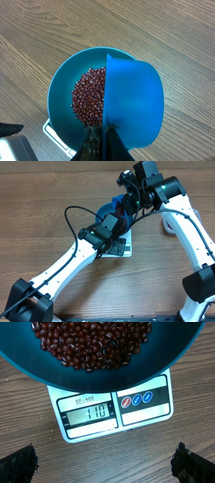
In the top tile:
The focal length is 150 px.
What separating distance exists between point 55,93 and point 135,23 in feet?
0.773

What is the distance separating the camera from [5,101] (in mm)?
351

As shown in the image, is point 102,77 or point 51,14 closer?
point 102,77

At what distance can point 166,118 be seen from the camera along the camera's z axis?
301 mm

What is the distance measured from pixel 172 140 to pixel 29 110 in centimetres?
32.2

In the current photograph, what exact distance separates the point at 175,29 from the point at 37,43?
32.9 centimetres

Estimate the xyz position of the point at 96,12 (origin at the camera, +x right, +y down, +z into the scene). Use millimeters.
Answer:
(-28, -167, 352)

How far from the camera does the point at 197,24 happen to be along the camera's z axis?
31.8 centimetres

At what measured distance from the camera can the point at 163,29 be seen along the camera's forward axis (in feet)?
1.070

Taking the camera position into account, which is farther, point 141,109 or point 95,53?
point 95,53

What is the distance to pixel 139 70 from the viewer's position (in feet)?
0.373

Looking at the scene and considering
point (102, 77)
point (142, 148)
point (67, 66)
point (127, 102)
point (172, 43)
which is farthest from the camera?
point (172, 43)

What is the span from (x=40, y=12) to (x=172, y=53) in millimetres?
342

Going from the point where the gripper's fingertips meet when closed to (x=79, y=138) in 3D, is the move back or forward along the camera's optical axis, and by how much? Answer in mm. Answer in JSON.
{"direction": "forward", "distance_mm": 150}

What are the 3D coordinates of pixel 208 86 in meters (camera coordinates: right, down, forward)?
(0.208, 0.013, 0.299)

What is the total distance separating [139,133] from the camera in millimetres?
104

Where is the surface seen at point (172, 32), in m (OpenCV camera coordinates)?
(0.145, -0.107, 0.322)

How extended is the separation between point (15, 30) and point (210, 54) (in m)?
0.470

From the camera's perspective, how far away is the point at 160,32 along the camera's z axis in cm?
32.6

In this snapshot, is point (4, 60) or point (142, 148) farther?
point (4, 60)

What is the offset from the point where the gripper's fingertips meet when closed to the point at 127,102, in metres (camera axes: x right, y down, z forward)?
(0.015, -0.019, 0.007)

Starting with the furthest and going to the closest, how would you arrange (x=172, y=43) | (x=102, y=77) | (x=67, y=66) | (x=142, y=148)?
(x=172, y=43)
(x=142, y=148)
(x=102, y=77)
(x=67, y=66)

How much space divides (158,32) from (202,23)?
95 millimetres

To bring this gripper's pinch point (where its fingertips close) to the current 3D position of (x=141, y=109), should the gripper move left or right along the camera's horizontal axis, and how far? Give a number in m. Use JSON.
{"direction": "right", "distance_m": 0.025}

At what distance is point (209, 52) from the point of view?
0.307 metres

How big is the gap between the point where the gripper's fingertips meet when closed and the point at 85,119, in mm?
186

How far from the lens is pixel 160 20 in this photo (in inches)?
12.98
